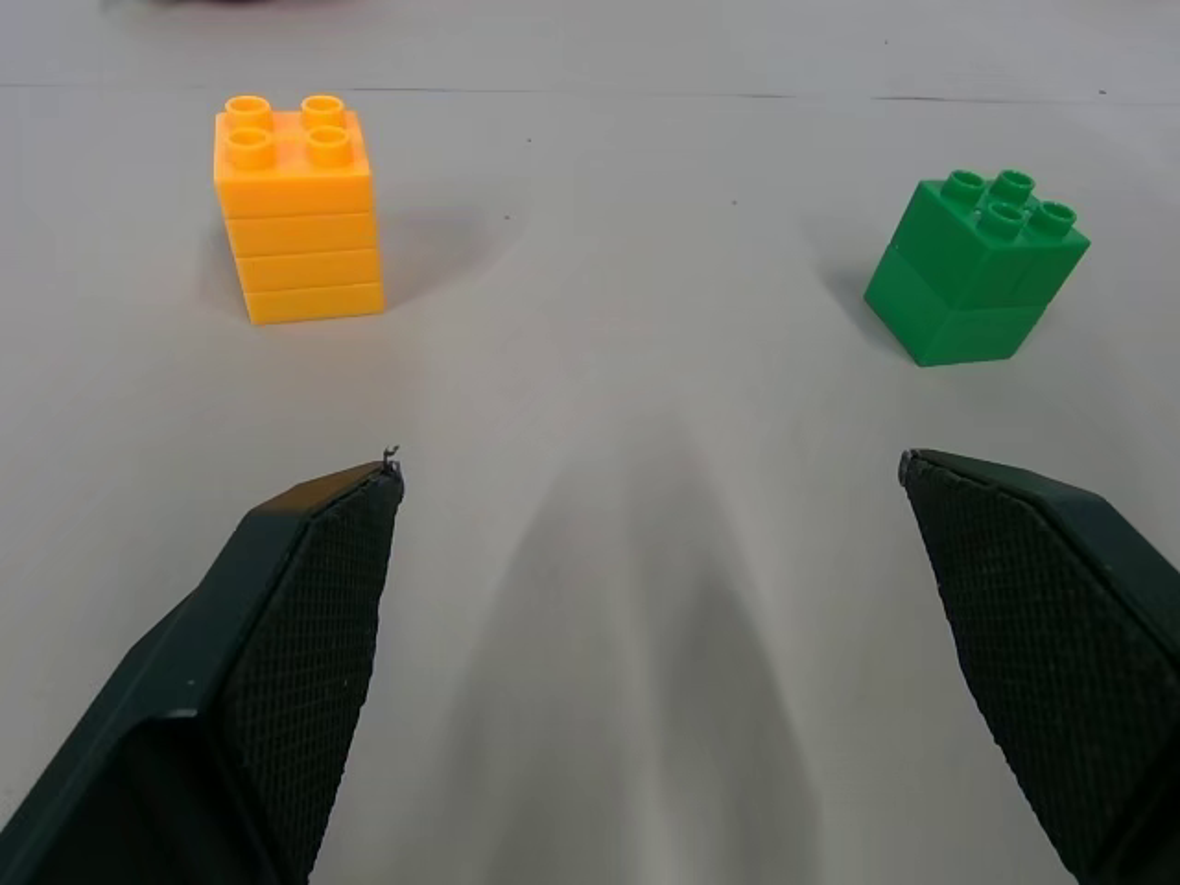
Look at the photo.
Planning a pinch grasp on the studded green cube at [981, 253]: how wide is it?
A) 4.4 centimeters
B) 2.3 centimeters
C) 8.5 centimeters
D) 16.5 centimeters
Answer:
A
